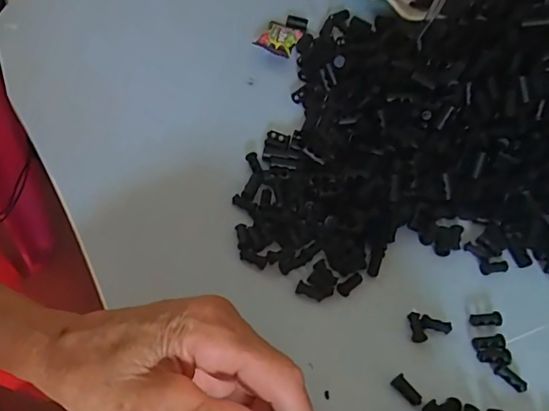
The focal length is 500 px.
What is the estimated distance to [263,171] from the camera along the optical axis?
333mm

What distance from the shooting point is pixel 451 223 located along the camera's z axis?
329 millimetres

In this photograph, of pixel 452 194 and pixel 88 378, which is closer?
pixel 88 378

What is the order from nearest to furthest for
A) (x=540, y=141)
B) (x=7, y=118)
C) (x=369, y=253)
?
1. (x=369, y=253)
2. (x=540, y=141)
3. (x=7, y=118)

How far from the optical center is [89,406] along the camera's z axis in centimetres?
19.6

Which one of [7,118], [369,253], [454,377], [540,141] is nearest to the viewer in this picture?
[454,377]

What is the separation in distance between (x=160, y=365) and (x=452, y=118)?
251mm

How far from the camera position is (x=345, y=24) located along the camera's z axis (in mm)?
437

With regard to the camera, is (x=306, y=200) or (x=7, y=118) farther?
(x=7, y=118)

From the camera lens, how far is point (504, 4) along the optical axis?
352mm

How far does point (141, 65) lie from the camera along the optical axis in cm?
50.1

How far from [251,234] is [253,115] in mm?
153

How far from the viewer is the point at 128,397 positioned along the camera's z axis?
191 mm

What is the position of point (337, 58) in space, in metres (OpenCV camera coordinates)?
(0.048, -0.111, 0.381)

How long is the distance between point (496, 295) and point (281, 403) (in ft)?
0.545

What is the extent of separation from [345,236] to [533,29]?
0.190 metres

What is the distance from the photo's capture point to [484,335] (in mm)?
290

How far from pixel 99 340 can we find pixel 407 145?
23.5 centimetres

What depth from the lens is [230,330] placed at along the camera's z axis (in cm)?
20.7

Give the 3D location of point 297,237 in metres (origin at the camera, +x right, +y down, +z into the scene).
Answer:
(0.014, 0.020, 0.305)

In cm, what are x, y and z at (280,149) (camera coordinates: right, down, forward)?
(0.4, -3.9, 34.4)

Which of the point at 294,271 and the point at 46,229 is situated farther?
the point at 46,229
